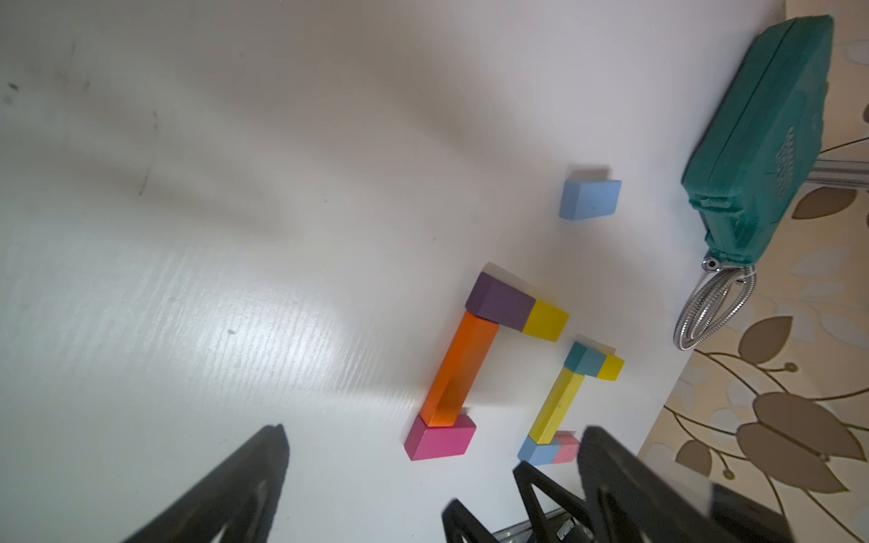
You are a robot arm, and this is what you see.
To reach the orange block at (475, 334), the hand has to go right.
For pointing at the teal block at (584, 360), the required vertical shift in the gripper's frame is down.
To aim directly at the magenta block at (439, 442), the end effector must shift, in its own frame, down.
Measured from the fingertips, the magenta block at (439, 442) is 6.7 inches away.
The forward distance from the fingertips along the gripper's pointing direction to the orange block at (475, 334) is 4.8 inches.
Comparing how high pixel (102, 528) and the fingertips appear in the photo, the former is lower.
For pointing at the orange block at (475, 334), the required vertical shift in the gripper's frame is down.
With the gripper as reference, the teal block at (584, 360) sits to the right.
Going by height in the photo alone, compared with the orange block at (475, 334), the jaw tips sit lower.
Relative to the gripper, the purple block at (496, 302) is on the right.
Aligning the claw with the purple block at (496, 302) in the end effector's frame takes 1.9 inches to the right and 1.4 inches down.
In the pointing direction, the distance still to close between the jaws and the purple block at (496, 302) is 5.2 inches.
